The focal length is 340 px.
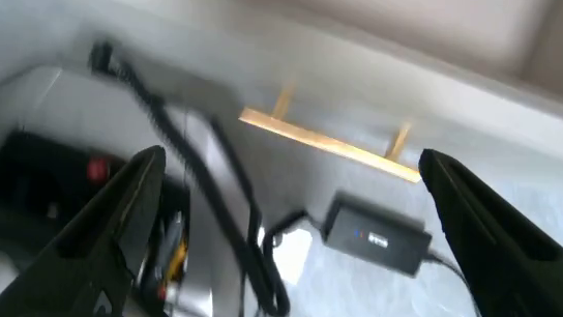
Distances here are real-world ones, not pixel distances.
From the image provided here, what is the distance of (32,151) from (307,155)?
19.00 inches

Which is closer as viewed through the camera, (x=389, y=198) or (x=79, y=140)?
(x=79, y=140)

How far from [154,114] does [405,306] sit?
68.8cm

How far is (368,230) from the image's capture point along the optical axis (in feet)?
2.372

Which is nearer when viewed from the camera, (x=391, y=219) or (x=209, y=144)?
(x=209, y=144)

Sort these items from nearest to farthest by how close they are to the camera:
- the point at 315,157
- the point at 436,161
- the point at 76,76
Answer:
the point at 436,161 → the point at 76,76 → the point at 315,157

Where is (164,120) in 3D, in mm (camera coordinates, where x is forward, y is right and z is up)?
(472, -166, 53)

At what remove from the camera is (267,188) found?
74.0cm

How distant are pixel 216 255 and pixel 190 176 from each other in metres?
0.123

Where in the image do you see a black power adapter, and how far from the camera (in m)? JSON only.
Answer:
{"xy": [375, 237], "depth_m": 0.725}

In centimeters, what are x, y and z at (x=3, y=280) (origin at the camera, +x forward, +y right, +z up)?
(25.6, -22.0, -9.6)

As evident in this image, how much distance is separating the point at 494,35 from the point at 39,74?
0.558 metres

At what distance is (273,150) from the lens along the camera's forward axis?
0.722 meters

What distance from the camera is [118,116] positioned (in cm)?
47.6

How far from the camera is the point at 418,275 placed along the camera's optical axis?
76.8 centimetres

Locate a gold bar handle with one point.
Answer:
(328,141)

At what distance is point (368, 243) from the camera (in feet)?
2.391

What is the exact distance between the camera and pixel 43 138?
1.550 feet

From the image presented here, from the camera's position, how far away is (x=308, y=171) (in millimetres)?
730
